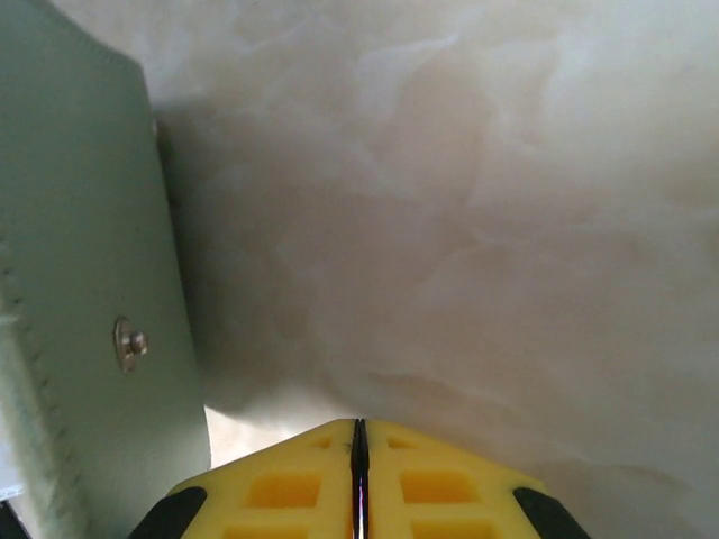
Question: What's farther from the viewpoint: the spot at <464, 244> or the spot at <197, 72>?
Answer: The spot at <197, 72> is farther.

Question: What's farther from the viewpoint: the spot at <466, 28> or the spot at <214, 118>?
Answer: The spot at <214, 118> is farther.

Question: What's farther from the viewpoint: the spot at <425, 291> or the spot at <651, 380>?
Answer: The spot at <425, 291> is farther.

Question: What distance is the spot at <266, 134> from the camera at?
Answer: Maybe 10.7 centimetres.

